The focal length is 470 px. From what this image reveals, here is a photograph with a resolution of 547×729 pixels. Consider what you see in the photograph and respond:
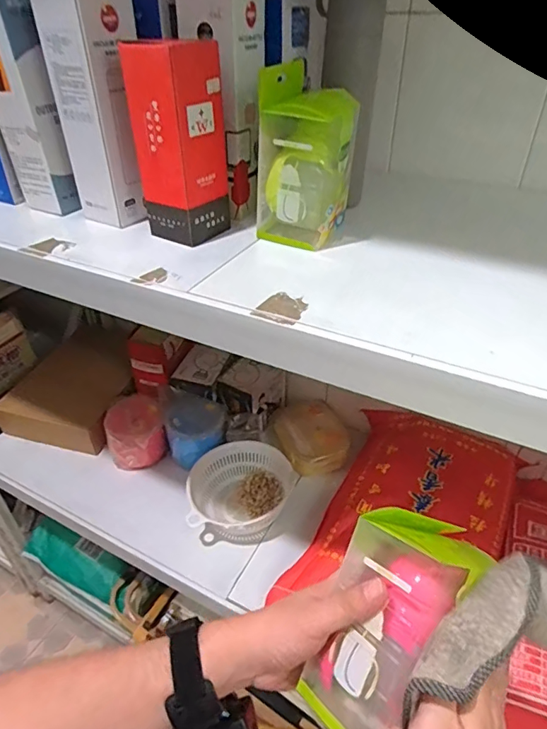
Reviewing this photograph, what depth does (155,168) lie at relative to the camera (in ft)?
1.648

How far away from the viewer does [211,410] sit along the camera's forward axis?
1.003 metres

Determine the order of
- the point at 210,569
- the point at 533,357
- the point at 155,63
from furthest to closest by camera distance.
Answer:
1. the point at 210,569
2. the point at 155,63
3. the point at 533,357

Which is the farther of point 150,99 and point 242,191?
point 242,191

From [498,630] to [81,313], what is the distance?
1.161 metres

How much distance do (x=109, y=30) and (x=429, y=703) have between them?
2.070ft

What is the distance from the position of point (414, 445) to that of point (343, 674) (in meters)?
0.640

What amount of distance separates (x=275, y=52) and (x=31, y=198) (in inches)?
14.45

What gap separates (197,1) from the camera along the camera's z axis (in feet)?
1.557

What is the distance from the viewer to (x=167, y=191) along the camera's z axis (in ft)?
1.662

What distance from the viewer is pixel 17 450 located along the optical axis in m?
1.063

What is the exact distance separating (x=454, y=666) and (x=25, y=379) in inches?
43.85

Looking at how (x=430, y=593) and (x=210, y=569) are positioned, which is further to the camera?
(x=210, y=569)

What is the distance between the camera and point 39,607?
4.426ft

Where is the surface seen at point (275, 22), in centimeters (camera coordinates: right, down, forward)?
(0.2, -38.7, 53.0)

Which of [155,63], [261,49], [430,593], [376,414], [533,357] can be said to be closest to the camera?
[430,593]

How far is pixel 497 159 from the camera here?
68.6cm

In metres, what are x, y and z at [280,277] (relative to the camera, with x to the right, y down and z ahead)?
(0.007, -0.090, 0.481)

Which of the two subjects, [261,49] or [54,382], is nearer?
[261,49]

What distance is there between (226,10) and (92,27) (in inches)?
5.32

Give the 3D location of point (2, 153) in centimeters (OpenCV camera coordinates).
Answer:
(-34.6, -26.9, 59.8)

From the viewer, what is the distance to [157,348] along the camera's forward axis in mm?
1022

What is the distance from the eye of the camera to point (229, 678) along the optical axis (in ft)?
1.124
